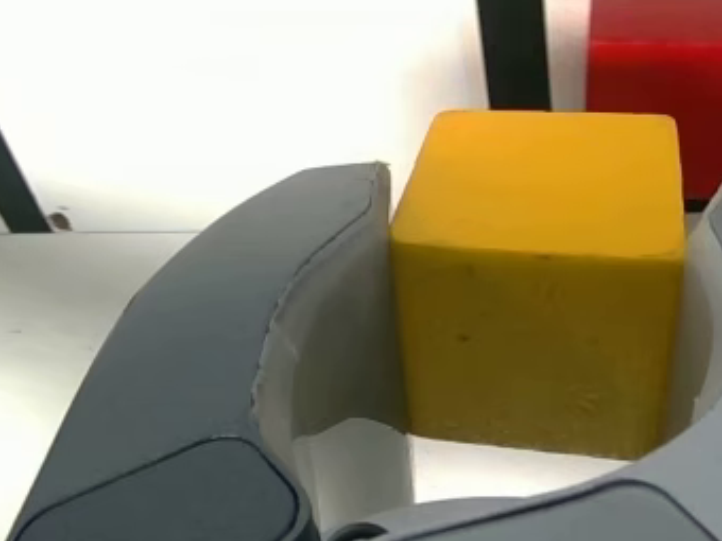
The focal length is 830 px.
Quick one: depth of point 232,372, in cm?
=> 8.3
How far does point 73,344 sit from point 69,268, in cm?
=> 4.5
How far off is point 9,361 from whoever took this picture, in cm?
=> 37.5
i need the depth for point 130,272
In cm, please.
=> 31.9
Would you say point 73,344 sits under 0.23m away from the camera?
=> No.
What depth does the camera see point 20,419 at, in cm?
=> 40.1
